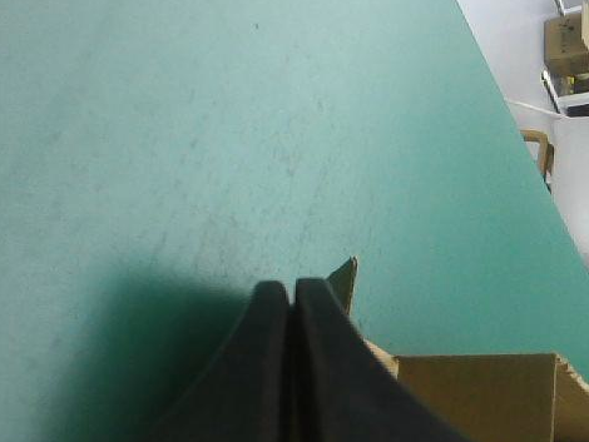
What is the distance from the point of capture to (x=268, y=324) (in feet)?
0.324

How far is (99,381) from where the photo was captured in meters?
0.238

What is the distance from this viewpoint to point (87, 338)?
0.769ft

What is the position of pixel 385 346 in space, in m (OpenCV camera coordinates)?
(0.059, 0.081, 0.417)

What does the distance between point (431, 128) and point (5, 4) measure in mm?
365

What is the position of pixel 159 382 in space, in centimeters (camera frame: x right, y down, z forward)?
(-5.5, 6.6, 26.1)

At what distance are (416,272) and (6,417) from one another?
1.035 ft

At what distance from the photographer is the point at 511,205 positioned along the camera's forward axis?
26.05 inches

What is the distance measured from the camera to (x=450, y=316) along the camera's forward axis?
1.663 feet

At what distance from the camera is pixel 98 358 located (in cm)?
23.8

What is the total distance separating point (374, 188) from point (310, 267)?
9.5 centimetres

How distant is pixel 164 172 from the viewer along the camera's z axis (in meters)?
0.269

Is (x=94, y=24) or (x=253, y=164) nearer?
(x=94, y=24)

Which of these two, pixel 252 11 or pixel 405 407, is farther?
pixel 252 11

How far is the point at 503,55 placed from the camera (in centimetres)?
278.8

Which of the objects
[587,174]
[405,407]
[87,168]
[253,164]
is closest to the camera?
[405,407]

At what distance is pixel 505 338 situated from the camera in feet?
1.992

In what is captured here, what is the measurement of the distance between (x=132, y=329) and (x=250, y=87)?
138 millimetres

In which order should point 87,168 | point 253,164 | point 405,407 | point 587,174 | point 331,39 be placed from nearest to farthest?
point 405,407 < point 87,168 < point 253,164 < point 331,39 < point 587,174

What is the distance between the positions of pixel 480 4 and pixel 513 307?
2.286 m

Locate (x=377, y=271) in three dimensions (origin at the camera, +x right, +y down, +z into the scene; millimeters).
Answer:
(55, 33, 417)

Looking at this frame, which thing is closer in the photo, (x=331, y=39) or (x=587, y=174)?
(x=331, y=39)

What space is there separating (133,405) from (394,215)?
0.803 feet
